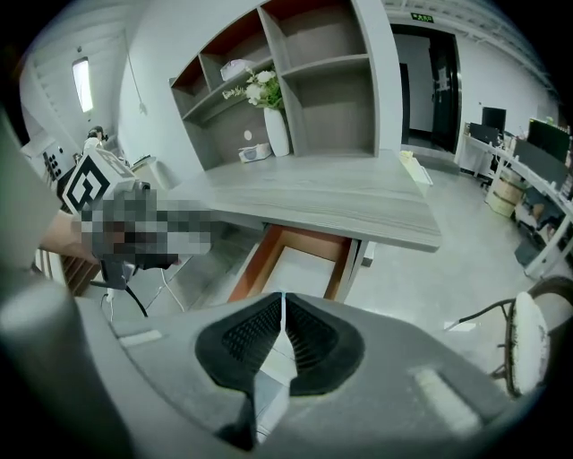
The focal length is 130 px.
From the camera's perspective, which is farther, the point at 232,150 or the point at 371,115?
the point at 232,150

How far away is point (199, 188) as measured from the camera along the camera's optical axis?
0.448 meters

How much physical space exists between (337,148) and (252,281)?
0.520 m

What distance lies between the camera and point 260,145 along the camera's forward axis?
0.516 meters

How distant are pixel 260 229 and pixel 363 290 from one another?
2.454 feet

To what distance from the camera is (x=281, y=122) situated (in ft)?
1.401

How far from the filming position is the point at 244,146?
638 mm

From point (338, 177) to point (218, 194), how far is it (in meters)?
0.302

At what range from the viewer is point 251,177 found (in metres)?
0.382

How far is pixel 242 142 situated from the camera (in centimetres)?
62.8

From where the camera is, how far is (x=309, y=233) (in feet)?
1.024

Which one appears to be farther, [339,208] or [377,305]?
[377,305]

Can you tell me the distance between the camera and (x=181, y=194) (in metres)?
0.470

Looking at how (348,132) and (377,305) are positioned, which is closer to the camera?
(348,132)

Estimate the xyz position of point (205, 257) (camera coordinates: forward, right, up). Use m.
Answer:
(0.889, -0.576, -0.210)

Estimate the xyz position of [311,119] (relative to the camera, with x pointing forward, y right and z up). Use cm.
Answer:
(41.9, 9.5, 40.2)

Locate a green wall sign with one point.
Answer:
[423,17]

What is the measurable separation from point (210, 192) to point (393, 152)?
0.594 metres
